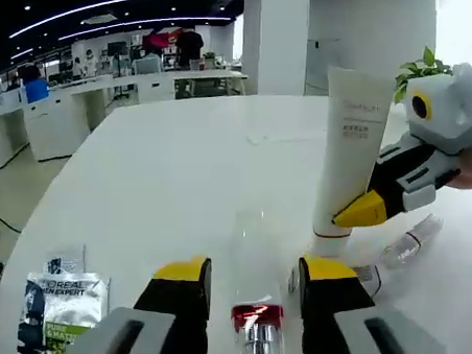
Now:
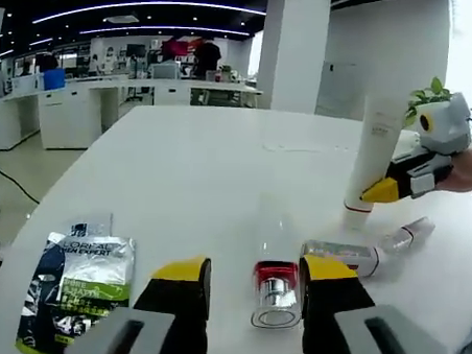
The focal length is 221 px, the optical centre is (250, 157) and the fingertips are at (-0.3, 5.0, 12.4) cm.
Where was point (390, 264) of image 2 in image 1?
[394, 281]
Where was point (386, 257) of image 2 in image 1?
[390, 274]
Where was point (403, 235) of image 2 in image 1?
[408, 242]
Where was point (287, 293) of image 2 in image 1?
[267, 342]
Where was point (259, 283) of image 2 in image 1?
[237, 329]
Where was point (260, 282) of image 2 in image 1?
[238, 328]
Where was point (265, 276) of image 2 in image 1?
[242, 322]
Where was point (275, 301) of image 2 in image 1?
[252, 352]
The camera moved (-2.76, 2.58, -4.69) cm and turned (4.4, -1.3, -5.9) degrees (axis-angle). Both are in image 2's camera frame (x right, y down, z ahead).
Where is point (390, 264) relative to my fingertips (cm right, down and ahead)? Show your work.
In image 1: (394, 281)
Lens distortion: too large to triangulate
Estimated depth ≈ 18.3 cm
Right of the camera ≈ 15.0 cm
Down from the camera ≈ 11.6 cm
Offset = (right, down, depth) - fingertips = (15.0, 11.6, 18.3) - (-0.3, 5.0, 12.4) = (15.3, 6.6, 5.9) cm
Is that point where the fingertips would close? no
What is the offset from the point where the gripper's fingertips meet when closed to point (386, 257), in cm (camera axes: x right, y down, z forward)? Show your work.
In image 1: (390, 274)
Lens distortion: too large to triangulate
Estimated depth ≈ 18.8 cm
Right of the camera ≈ 14.7 cm
Down from the camera ≈ 10.9 cm
Offset = (right, down, depth) - fingertips = (14.7, 10.9, 18.8) - (-0.3, 5.0, 12.4) = (15.0, 5.9, 6.4) cm
Is that point where the fingertips would close? no
